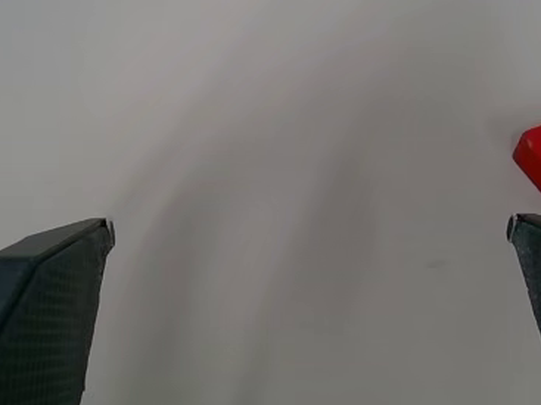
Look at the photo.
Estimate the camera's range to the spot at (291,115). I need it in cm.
That's 17.0 cm.
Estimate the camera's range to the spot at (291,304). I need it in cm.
That's 13.5 cm.
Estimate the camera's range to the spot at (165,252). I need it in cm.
That's 14.4 cm.
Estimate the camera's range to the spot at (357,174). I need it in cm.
That's 15.7 cm.
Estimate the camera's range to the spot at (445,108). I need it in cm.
That's 17.0 cm.
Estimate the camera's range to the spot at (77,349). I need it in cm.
That's 8.4 cm.
